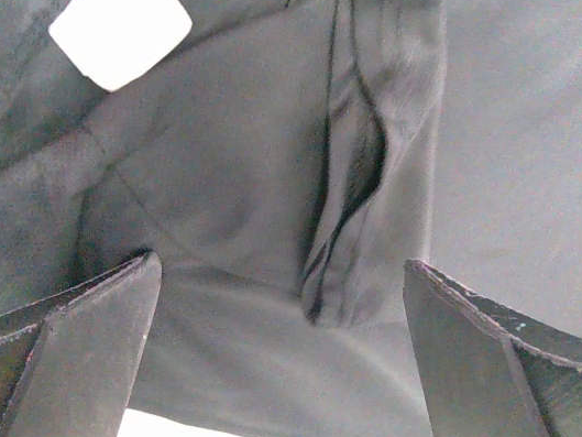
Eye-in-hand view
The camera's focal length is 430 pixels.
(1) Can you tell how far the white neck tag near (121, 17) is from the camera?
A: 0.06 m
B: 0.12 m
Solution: B: 0.12 m
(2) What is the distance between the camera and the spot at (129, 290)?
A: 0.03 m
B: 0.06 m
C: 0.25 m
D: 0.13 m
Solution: D: 0.13 m
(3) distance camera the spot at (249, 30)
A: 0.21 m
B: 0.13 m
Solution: B: 0.13 m
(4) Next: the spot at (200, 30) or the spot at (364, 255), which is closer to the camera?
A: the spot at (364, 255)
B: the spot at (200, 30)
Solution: B: the spot at (200, 30)
